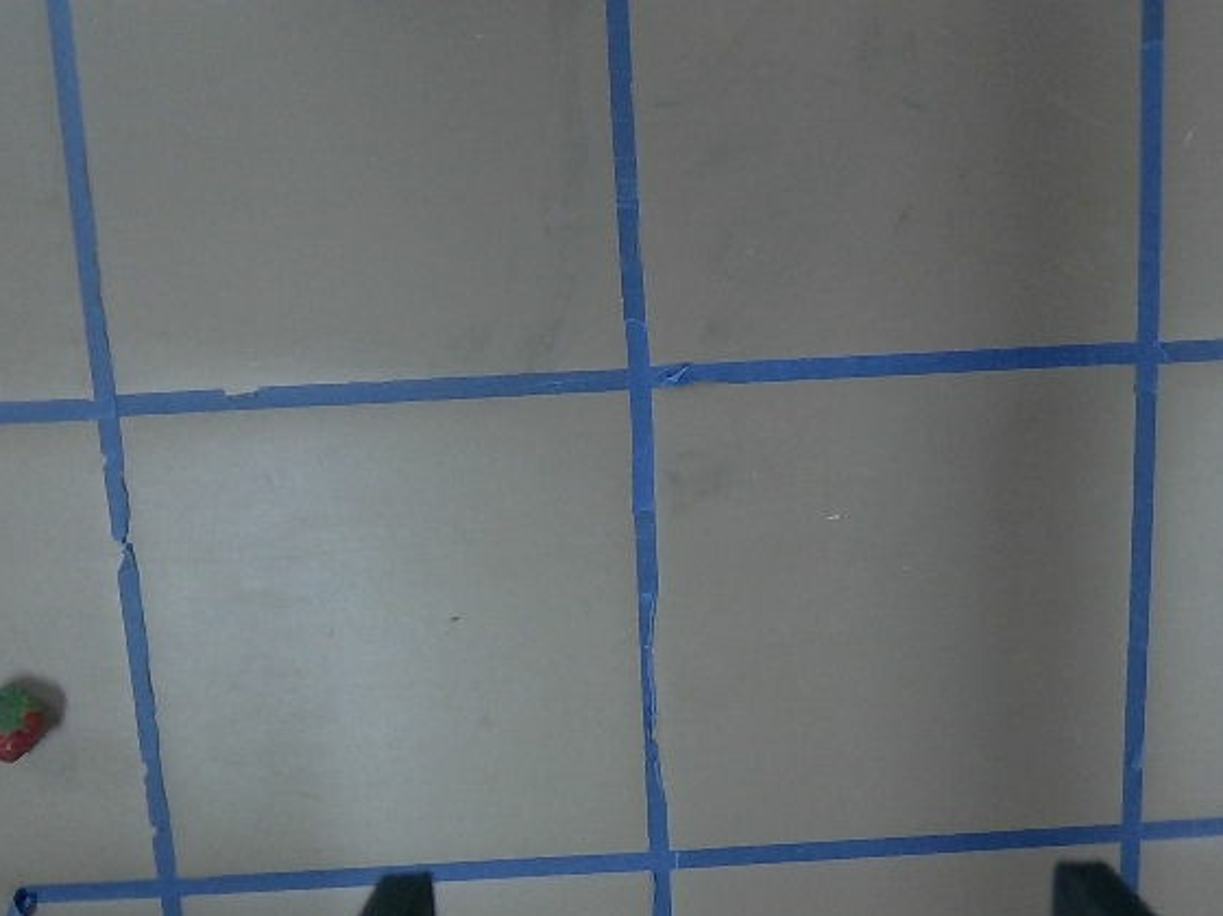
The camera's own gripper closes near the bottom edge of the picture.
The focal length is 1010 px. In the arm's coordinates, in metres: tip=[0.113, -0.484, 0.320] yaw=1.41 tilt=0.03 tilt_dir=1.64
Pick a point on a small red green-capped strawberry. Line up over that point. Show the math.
Small red green-capped strawberry: at (7, 720)
Where the gripper would land: (674, 582)
Offset right in the image ≈ -0.311 m
Offset up in the image ≈ -0.055 m
Image right, in the arm's axes = (cos(yaw), sin(yaw)) = (cos(1.41), sin(1.41)) = (0.160, 0.987)
Image up, in the arm's axes = (-sin(yaw), cos(yaw)) = (-0.987, 0.160)
Move = offset right * image right + offset up * image up = -0.311 * (0.160, 0.987) + (-0.055) * (-0.987, 0.160) = (0.005, -0.316) m
Goal = tip + move = (0.113, -0.484) + (0.005, -0.316) = (0.118, -0.800) m
Distance to move = sqrt(0.005^2 + (-0.316)^2) = 0.316 m
Lined up before the move (within 0.02 m)? 0.316 >= 0.02, so no
